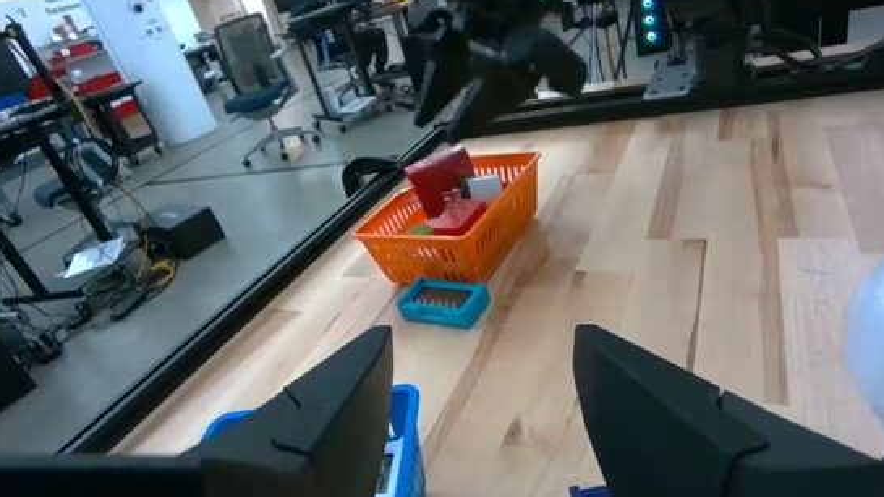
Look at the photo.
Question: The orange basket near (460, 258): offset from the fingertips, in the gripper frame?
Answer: Right by 0.005 m; down by 0.083 m; forward by 0.271 m.

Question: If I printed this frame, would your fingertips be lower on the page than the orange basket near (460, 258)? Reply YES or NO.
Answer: YES.

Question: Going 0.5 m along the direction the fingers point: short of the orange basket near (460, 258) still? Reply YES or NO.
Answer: NO.

